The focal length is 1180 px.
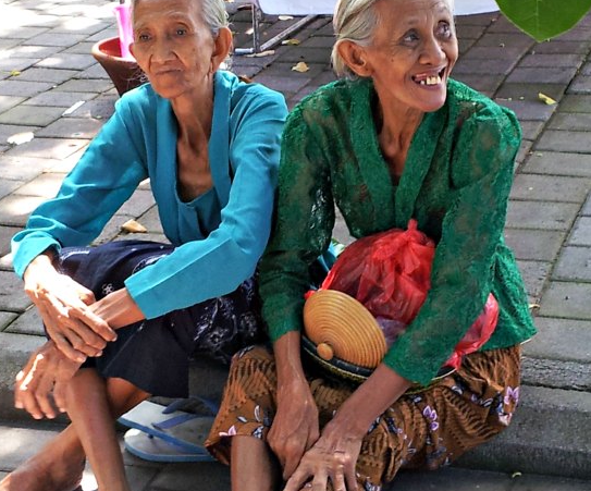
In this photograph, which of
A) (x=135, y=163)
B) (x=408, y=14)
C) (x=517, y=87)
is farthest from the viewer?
(x=517, y=87)

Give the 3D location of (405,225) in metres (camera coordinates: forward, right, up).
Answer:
(2.74, 0.25, 0.05)

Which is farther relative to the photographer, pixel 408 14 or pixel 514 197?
pixel 514 197

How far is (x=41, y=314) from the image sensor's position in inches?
106

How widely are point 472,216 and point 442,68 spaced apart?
33 centimetres

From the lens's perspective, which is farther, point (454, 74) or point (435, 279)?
point (454, 74)

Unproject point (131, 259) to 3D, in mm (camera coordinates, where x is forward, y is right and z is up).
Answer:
(2823, -394, -34)

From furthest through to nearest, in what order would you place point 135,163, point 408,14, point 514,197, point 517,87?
point 517,87 → point 514,197 → point 135,163 → point 408,14

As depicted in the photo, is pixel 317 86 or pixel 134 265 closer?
pixel 134 265

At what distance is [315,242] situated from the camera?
2824 mm

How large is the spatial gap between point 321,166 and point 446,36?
0.42 metres

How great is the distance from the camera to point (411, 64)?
8.37ft

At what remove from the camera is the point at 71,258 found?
2.88 m

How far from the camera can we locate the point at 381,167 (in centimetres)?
268

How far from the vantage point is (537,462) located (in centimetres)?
285

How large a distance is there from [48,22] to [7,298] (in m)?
3.84

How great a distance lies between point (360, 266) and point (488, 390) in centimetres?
41

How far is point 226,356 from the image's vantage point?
2.87 m

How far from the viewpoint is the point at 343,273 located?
106 inches

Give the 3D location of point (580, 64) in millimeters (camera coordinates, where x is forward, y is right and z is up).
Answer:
(5611, 1348, 854)

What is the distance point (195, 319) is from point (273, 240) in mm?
274

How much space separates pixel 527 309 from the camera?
9.26ft

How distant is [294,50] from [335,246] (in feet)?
10.6
